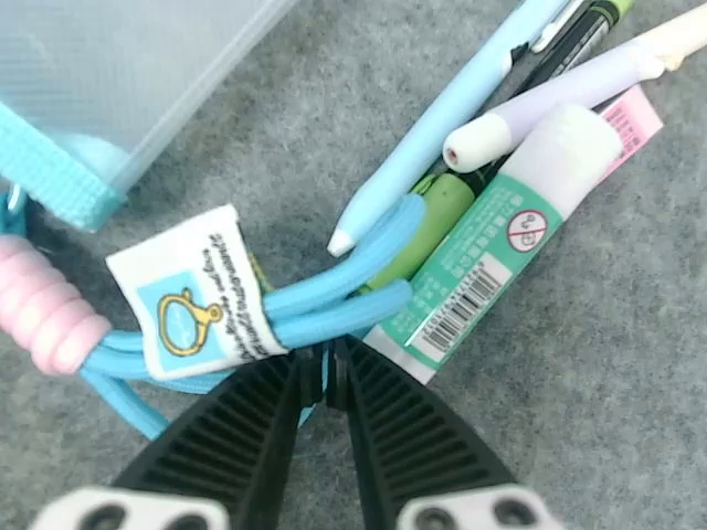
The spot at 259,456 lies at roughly 0.088 metres from the camera.
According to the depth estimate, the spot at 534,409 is 0.148 metres from the camera.
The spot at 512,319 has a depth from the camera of 0.146 metres.
